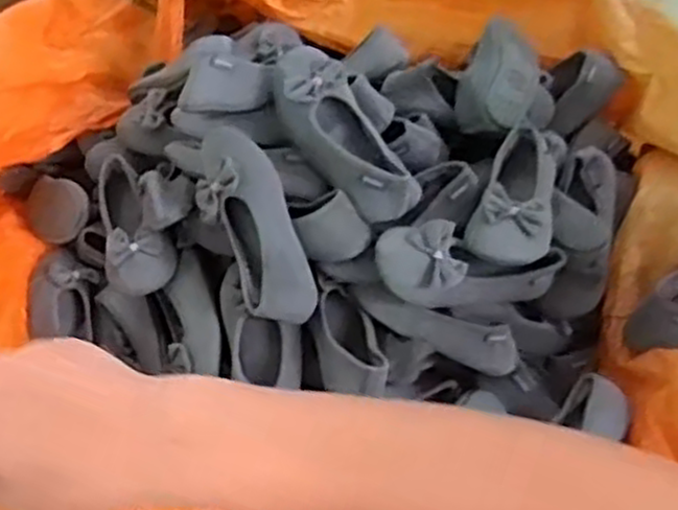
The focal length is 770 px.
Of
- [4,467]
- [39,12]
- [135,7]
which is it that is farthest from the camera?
[135,7]

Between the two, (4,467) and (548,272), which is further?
(548,272)

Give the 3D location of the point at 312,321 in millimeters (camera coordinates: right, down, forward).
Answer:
(-34, 84, 967)

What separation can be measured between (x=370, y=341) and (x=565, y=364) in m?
0.319

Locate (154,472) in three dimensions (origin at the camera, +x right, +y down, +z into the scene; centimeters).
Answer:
(-7.0, 8.3, 28.3)

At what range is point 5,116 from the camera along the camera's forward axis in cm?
102.0

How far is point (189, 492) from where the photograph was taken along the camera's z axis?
11.19 inches

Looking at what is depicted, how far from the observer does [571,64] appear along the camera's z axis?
127.1 cm

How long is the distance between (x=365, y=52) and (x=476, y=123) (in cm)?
21.8

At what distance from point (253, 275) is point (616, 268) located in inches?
19.90

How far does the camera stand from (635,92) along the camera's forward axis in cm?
126.4

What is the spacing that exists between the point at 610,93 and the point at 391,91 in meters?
0.336

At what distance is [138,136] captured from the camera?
3.627 ft

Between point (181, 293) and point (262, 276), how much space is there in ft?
0.492

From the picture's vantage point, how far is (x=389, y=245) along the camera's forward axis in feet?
3.034

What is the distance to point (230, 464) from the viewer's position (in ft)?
0.940

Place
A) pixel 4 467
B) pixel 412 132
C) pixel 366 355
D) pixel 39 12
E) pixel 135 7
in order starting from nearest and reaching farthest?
pixel 4 467, pixel 366 355, pixel 412 132, pixel 39 12, pixel 135 7

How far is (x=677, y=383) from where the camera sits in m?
0.979

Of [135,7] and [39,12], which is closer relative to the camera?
[39,12]

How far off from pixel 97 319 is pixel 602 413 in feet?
2.197

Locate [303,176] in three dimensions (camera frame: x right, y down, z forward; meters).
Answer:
(-0.048, -0.097, 0.987)

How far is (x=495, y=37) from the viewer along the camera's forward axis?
1.179 m
